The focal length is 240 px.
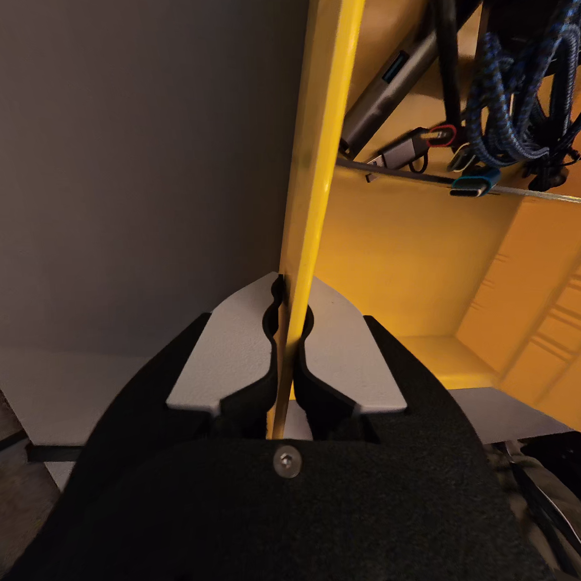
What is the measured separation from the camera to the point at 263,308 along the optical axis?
9.8 cm

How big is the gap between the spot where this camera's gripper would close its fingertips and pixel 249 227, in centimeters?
4.8

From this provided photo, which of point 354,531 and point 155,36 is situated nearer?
point 354,531

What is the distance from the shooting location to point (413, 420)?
6.1 centimetres

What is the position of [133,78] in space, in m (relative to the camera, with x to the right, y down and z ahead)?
(-0.078, -0.106, 0.121)

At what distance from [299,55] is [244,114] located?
0.041 m

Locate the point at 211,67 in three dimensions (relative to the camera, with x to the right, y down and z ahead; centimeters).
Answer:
(-4.1, -11.5, 12.5)

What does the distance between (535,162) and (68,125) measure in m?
0.275

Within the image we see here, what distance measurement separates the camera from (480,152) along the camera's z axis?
12.6 centimetres

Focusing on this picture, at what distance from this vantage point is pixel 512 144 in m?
0.119

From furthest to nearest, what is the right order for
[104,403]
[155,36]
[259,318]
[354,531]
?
[104,403] > [155,36] > [259,318] > [354,531]

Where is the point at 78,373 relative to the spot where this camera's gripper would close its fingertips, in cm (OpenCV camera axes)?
(-16.3, 7.3, 4.5)

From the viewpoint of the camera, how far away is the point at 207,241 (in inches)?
6.43

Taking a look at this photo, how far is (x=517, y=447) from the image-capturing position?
1.456 ft

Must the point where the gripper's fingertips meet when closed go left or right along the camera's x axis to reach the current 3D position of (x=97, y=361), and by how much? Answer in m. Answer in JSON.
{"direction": "left", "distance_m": 0.147}

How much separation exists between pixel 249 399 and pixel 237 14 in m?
0.172

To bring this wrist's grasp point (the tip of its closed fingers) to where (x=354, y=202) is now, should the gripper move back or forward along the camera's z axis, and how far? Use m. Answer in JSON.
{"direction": "forward", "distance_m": 0.025}

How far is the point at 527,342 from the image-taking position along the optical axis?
18.6 centimetres

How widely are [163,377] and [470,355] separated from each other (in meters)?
0.248

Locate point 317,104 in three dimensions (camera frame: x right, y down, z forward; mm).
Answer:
(8, -59, 77)

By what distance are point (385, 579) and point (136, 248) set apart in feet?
0.589

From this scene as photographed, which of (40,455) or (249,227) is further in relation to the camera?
(40,455)

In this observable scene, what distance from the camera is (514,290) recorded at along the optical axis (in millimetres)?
194

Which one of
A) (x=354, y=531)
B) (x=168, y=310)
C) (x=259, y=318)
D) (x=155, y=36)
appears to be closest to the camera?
(x=354, y=531)

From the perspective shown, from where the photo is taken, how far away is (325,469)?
4.8 centimetres

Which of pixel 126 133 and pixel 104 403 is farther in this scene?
pixel 104 403

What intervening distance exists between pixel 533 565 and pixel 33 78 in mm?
230
